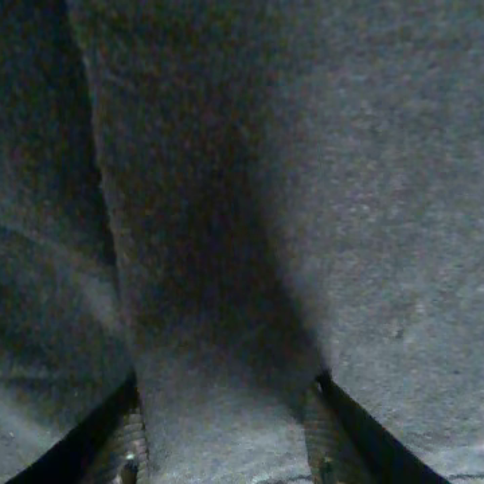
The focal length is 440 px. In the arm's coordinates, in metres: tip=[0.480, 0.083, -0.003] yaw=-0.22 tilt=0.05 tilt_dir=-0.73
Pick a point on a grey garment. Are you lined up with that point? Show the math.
Grey garment: pixel (417, 141)
Going straight down, the gripper lands at: (226, 401)
Error right in the image ≈ 0.030 m
Error up in the image ≈ 0.057 m
Image right, in the arm's axes = (cos(yaw), sin(yaw)) = (cos(-0.22), sin(-0.22)) = (0.976, -0.218)
Image up, in the arm's axes = (-sin(yaw), cos(yaw)) = (0.218, 0.976)
Move = error right · image right + error up · image up = 0.030 · (0.976, -0.218) + 0.057 · (0.218, 0.976) = (0.042, 0.049) m
Goal = tip + move = (0.480, 0.083) + (0.042, 0.049) = (0.522, 0.132) m
Distance to move = √(0.042² + 0.049²) = 0.065 m
Lined up (within 0.02 m)? 0.065 ≥ 0.02, so no
